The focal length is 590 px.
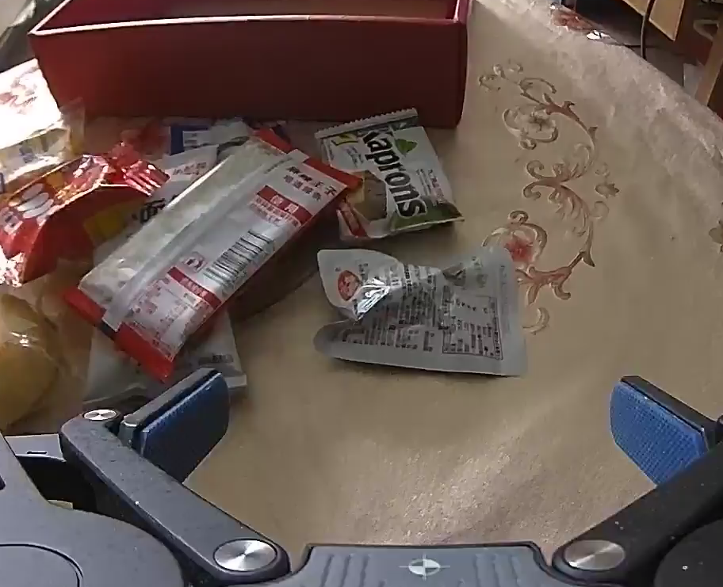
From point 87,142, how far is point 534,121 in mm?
276

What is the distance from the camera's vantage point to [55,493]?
0.082 m

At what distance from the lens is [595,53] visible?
0.366m

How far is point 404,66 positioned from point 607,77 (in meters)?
0.154

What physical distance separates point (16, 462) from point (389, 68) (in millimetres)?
268

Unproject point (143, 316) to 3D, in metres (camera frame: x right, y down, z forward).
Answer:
(-0.083, 0.010, 0.216)

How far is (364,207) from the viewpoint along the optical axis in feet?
0.885

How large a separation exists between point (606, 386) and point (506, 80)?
213mm

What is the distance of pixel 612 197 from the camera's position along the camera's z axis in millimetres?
284

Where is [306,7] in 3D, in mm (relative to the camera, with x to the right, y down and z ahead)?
(-47, -220, 421)

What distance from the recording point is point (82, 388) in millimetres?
237

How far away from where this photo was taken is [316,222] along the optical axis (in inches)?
11.10

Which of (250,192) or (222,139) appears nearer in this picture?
(250,192)

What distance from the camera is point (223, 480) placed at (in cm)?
21.3

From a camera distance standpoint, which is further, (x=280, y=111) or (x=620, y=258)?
(x=280, y=111)

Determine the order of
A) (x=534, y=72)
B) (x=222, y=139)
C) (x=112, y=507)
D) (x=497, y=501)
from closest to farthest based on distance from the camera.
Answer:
(x=112, y=507), (x=497, y=501), (x=222, y=139), (x=534, y=72)

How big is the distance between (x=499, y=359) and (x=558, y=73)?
218 mm

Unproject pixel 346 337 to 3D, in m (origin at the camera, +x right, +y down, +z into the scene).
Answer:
(-0.006, 0.018, 0.239)

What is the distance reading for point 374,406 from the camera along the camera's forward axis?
228 millimetres

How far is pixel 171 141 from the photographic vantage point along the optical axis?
1.007ft

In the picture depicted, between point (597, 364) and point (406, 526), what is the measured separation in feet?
0.337

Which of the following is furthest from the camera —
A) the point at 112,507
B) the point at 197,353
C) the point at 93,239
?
the point at 93,239

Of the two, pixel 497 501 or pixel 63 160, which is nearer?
pixel 497 501
